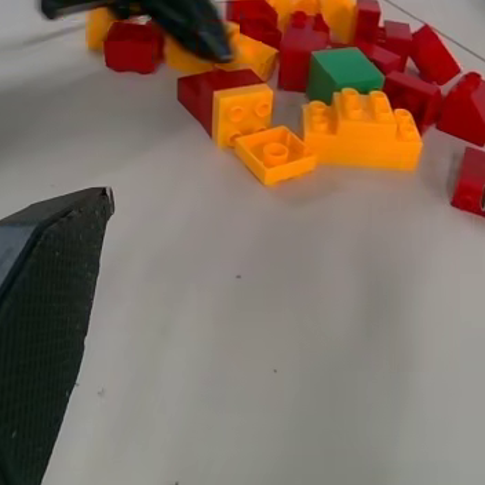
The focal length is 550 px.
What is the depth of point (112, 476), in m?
0.161
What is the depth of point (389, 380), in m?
0.195
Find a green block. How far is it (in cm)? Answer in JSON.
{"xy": [336, 69], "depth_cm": 31.6}
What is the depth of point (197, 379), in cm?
18.9
